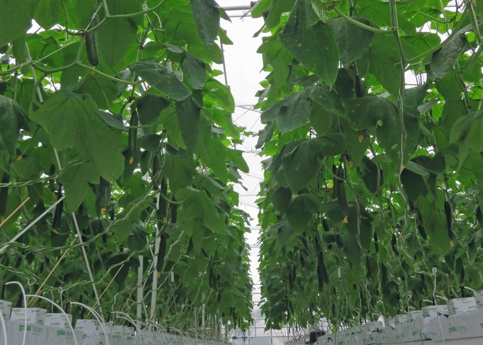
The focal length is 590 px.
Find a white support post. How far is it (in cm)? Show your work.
Location: (63, 196)
Edges: (26, 42), (103, 320)
Size in pixels = √((103 - 26)² + (320 - 42)²) = 288 px
Physical size ≈ 113.1 cm
Depth = focal length × physical size / size in pixels = 590 × 113.1 / 288 = 231.7 cm
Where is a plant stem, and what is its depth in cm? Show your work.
Location: (108, 76)
Edges: (75, 63), (140, 83)
Size in pixels = √((140 - 75)² + (83 - 63)²) = 68 px
Physical size ≈ 22.7 cm
Depth = focal length × physical size / size in pixels = 590 × 22.7 / 68 = 197.0 cm
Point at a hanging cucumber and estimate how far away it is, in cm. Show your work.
Location: (92, 42)
Edges: (92, 65), (94, 14)
Size in pixels = √((94 - 92)² + (65 - 14)²) = 51 px
Physical size ≈ 17.2 cm
Depth = focal length × physical size / size in pixels = 590 × 17.2 / 51 = 199.0 cm
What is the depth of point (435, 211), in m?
2.896
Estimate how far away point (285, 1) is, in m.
2.076
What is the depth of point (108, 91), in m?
2.385
